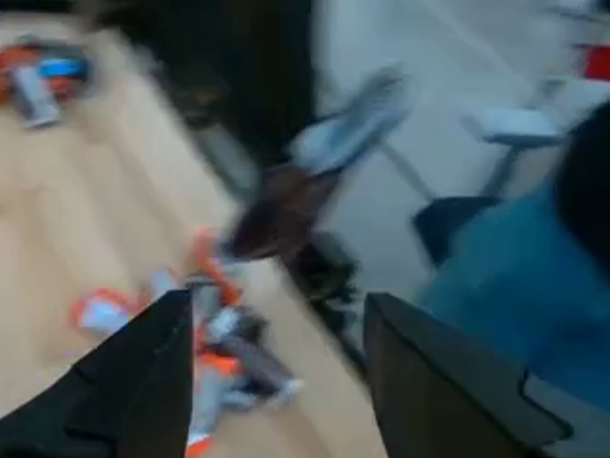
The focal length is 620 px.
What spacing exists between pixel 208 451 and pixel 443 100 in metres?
2.929

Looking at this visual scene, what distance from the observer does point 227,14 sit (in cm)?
15.0

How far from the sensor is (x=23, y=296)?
0.409 m

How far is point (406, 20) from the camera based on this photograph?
3.620 metres

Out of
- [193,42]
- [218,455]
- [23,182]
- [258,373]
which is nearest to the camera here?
[193,42]

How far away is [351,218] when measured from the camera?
2.190 metres

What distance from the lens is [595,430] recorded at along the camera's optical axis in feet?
0.217

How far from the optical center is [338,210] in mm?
2180

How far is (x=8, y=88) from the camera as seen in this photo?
539 mm

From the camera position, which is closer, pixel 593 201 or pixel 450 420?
pixel 450 420

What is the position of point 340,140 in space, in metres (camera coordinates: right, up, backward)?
(0.007, 0.020, -0.139)

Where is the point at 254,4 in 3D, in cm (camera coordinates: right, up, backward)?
(-1.3, 5.8, -15.8)

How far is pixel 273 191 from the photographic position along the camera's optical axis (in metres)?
0.159

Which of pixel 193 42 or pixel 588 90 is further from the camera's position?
pixel 588 90

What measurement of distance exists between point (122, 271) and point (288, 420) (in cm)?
16.6

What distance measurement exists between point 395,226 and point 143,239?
1.838 m

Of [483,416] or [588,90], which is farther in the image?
[588,90]

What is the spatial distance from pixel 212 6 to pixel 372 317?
0.089 m

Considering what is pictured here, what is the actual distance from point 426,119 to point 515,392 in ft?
9.556

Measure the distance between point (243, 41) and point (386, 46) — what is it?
327.0 centimetres

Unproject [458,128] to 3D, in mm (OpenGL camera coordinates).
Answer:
(703, 470, -2990)

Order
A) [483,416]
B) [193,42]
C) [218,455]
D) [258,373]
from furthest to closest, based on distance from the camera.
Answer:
1. [258,373]
2. [218,455]
3. [193,42]
4. [483,416]

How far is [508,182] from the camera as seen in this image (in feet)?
5.048
